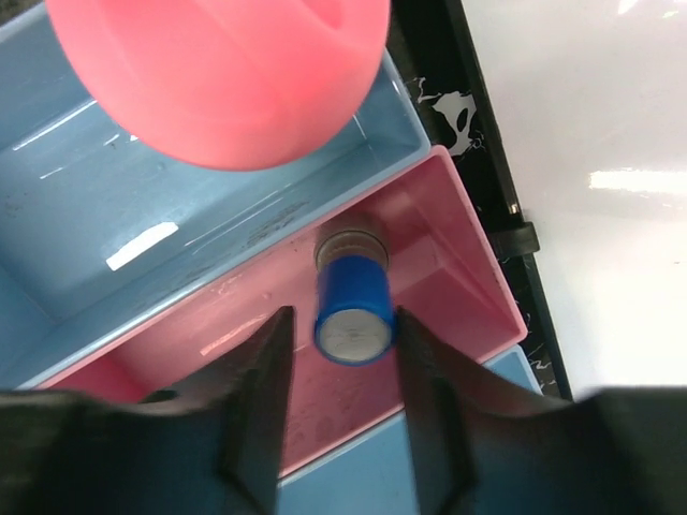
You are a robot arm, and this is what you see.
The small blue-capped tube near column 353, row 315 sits 5 inches from the camera.
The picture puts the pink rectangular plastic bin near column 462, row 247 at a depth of 6 inches.
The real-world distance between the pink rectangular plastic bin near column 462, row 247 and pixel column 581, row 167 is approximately 2 inches.
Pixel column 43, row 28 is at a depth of 4 inches.
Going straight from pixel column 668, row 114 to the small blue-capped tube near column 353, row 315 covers 5 inches.
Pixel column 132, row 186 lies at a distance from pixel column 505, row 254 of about 6 inches.
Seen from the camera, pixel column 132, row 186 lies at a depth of 7 inches.
